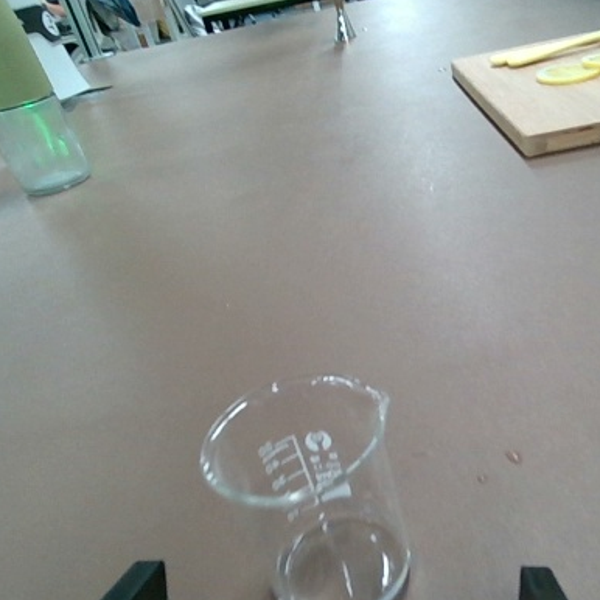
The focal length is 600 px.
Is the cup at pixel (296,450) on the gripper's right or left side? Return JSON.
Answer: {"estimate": "left"}
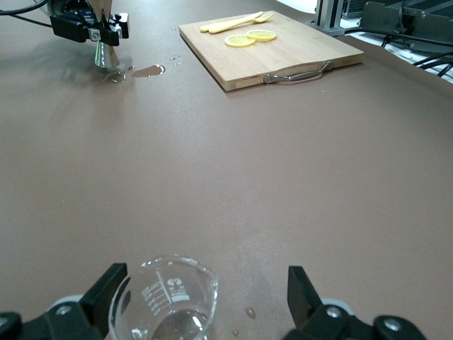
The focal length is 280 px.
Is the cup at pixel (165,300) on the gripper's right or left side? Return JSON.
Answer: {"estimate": "left"}
